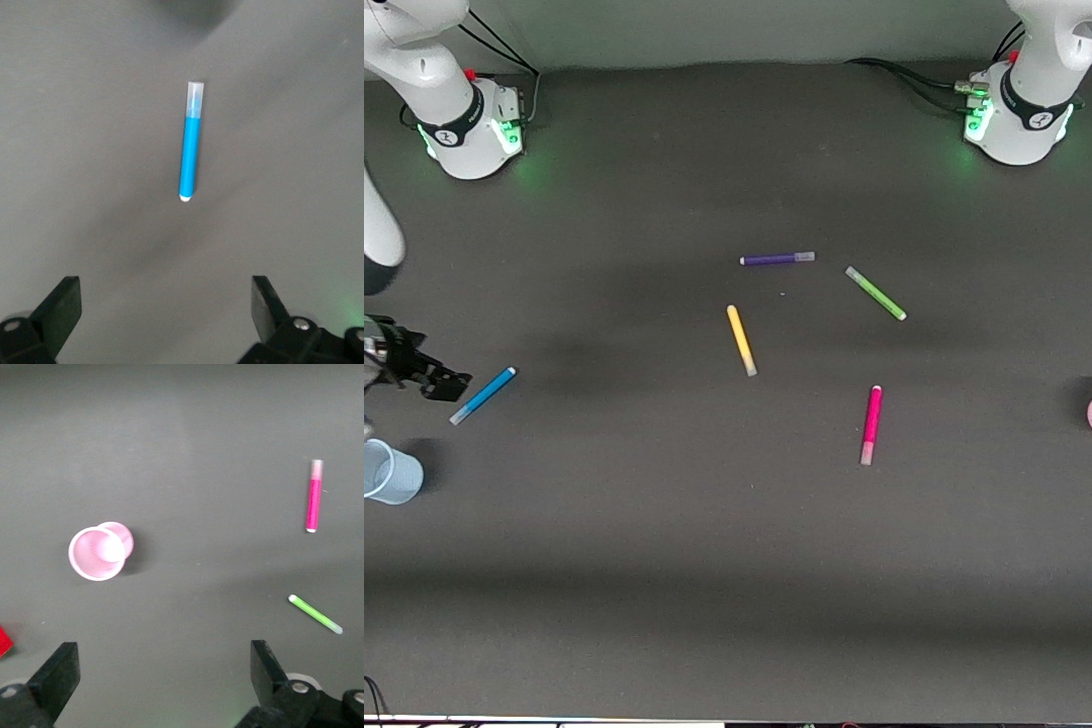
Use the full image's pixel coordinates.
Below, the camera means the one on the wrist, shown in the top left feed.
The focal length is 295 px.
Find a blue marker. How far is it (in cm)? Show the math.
Pixel: (190, 141)
Edges: (186, 201), (196, 82)
Span in pixels = √((196 − 186)² + (201 − 82)²) = 119 px
Real span ≈ 13.1 cm
Distance from the camera = focal length × real span ÷ span in pixels = 295 × 13.1 ÷ 119 = 32.5 cm
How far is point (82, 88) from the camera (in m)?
0.287
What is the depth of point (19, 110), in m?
0.289
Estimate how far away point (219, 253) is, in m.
0.396
